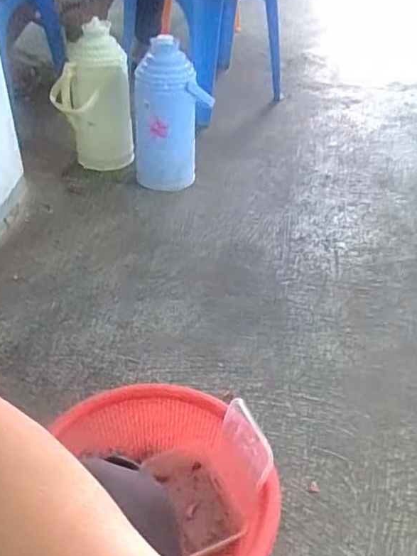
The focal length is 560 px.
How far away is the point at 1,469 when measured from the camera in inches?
12.47

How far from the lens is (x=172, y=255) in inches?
52.39

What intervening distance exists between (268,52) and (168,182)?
78.0 centimetres

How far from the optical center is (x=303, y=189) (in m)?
1.559

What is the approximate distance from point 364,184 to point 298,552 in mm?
1103

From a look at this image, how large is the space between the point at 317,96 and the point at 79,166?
0.921 metres

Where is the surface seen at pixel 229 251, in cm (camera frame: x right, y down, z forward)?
(5.0, -6.2, 135.8)

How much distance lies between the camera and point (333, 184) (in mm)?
1617

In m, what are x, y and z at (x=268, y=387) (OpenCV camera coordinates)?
(0.109, 0.200, 1.027)

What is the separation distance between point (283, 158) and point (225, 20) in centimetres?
76.7

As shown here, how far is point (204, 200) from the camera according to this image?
154.4 centimetres

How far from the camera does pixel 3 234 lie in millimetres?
1385

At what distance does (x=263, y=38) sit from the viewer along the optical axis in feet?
6.684

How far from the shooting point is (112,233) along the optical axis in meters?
1.472

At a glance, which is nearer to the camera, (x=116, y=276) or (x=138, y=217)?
(x=116, y=276)

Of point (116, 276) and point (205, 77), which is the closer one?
point (116, 276)

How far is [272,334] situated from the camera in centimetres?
113.4

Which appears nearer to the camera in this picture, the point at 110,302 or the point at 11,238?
the point at 110,302

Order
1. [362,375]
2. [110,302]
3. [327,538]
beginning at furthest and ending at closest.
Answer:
[110,302] → [362,375] → [327,538]

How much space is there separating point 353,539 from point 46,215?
3.458ft

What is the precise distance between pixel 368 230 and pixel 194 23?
0.964 metres

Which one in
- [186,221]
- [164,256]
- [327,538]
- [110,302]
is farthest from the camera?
[186,221]

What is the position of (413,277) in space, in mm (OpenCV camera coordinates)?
(455, -1, 1271)
